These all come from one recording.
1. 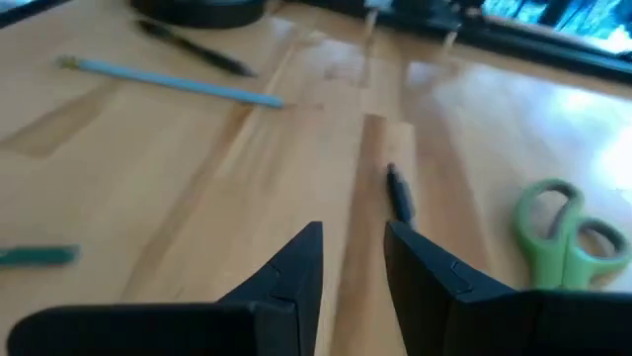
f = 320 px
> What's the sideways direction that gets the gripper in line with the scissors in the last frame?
right
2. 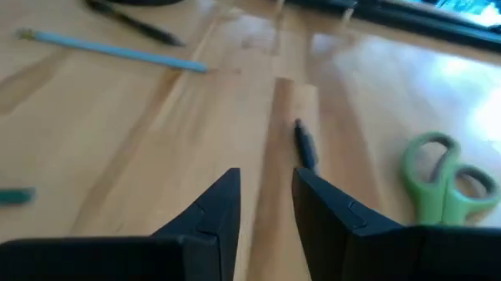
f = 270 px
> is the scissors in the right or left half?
right
